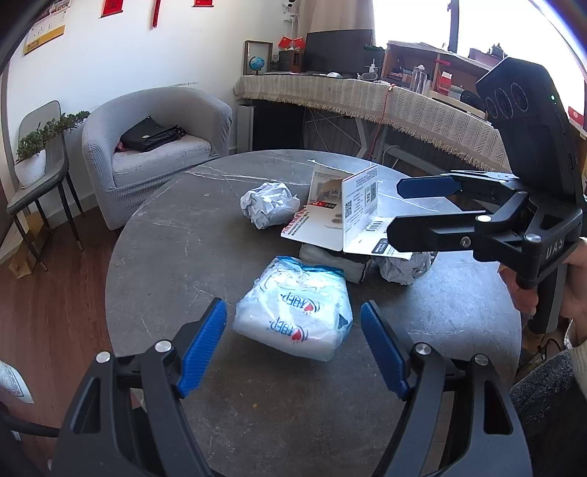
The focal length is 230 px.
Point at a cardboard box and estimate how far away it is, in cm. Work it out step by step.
Position in the image: (361, 230)
Edges: (345, 252), (353, 174)
Size in pixels = sqrt((353 - 345)^2 + (252 - 174)^2) = 78 px
Actual size: about 5.4 cm
Depth = focal length * actual size / size in pixels = 230 * 5.4 / 78 = 15.9 cm
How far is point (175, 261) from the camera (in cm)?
17.0
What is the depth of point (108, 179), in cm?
65.5
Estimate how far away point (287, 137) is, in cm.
159.0
